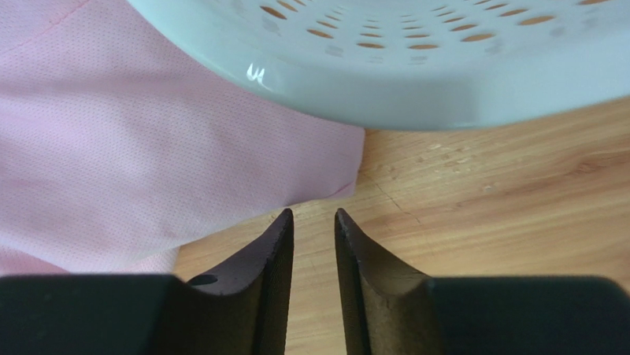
The distance between the camera and the spot at pixel (205, 108) comes out to 16.1 cm.
The picture puts the spot at pixel (123, 187) at a depth of 18.4 cm.
In the real scene, the spot at pixel (205, 108) and the spot at pixel (327, 146) are separated by 6.1 cm, point to point.
The spot at pixel (348, 176) lies at a distance from the spot at pixel (94, 73) of about 12.9 cm.
By my estimate, the spot at pixel (327, 146) is 15.7 cm from the camera.
Going straight from the spot at pixel (123, 187) to the spot at pixel (118, 242) covers 3.0 cm.
Looking through the camera, the spot at pixel (94, 73) is about 15.8 cm away.
